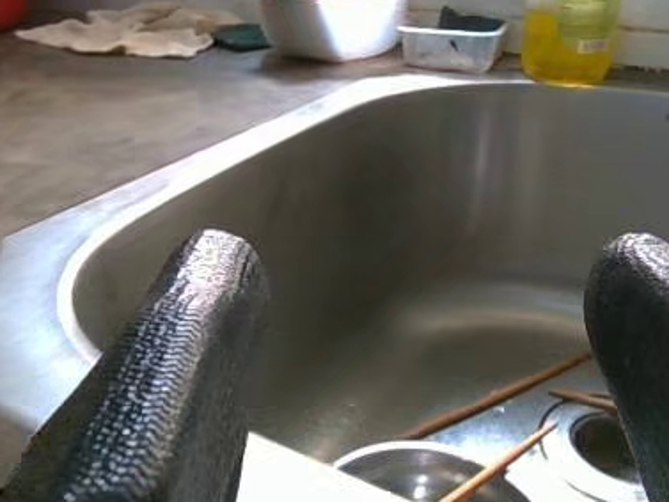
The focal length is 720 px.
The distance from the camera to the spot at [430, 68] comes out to 58.0 cm.
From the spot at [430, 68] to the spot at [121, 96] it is 24.2 cm.
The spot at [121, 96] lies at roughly 51.0 cm from the camera.
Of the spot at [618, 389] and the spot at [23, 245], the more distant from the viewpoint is the spot at [23, 245].
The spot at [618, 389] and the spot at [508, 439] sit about 42.0 cm from each other.
